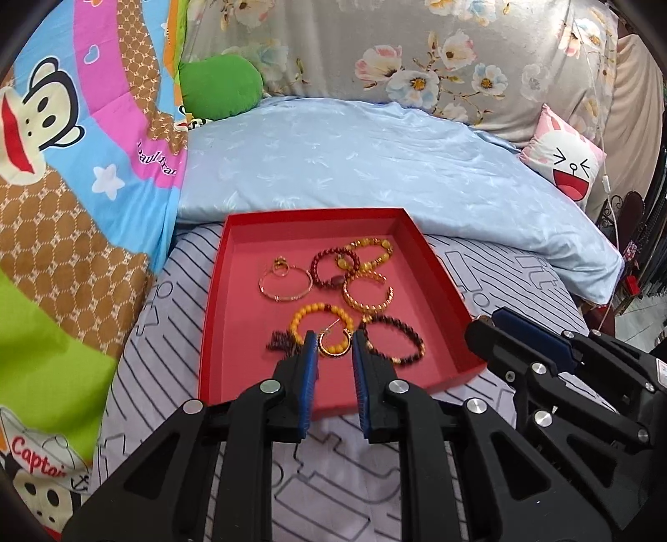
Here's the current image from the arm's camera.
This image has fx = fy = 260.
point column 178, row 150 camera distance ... 16.2 inches
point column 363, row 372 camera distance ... 3.4 inches
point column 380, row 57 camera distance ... 28.1 inches
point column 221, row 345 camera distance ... 8.8 inches
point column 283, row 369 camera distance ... 3.7 inches
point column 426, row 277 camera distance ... 11.4 inches
